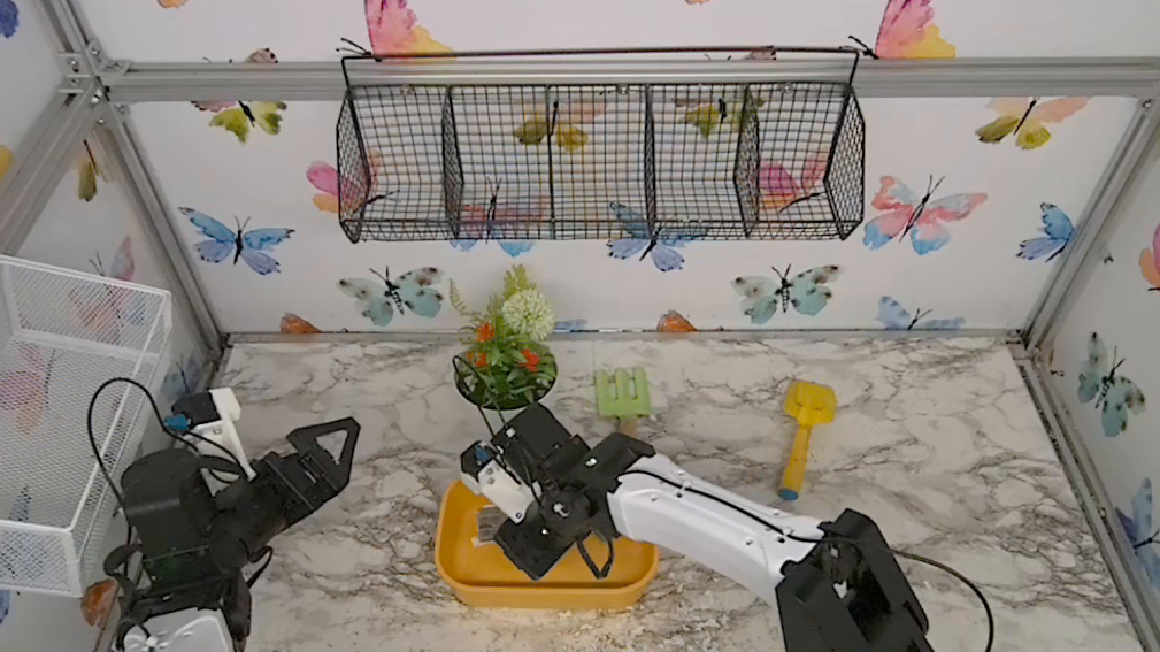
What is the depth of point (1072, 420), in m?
1.206
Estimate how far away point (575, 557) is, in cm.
89.3
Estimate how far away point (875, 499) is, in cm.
106.6
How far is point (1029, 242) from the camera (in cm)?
115.4
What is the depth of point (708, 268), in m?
1.194
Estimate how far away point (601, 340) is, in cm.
123.7
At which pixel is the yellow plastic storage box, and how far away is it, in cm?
(479, 574), 99.6 cm
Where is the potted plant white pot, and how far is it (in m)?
(506, 358), 0.983 m
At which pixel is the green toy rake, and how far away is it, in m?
(625, 396), 1.171 m
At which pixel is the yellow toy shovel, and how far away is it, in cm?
(809, 406), 112.5 cm
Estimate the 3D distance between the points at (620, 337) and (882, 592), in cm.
70.5
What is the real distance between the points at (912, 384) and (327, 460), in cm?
80.0
